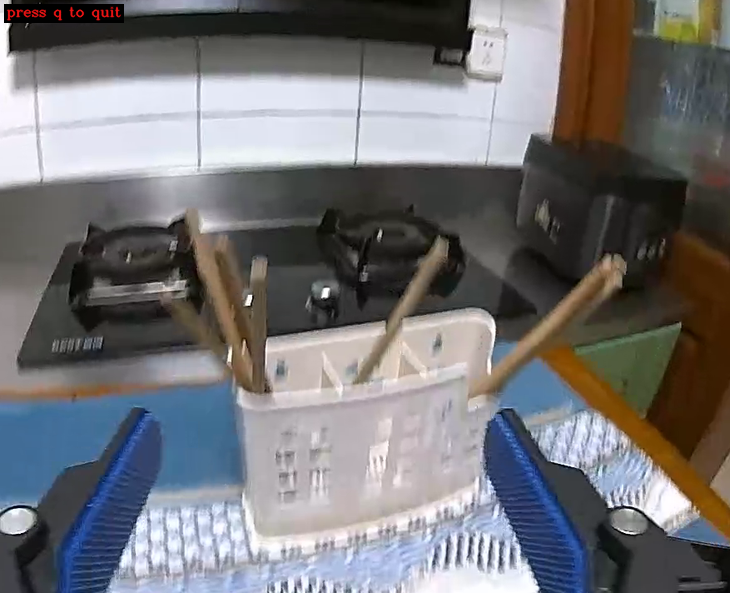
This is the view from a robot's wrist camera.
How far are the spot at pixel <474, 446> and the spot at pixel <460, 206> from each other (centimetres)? 86.9
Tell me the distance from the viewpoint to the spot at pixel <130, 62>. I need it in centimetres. 82.2
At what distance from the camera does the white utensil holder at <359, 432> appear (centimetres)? 31.6
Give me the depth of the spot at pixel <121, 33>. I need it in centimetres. 74.3
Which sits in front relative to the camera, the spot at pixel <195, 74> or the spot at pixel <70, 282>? spot at pixel <70, 282>
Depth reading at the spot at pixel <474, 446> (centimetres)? 38.1
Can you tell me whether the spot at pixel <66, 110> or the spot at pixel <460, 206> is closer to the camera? spot at pixel <66, 110>
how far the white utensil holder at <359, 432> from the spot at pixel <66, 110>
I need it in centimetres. 87.4
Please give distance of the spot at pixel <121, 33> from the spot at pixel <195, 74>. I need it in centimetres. 17.2
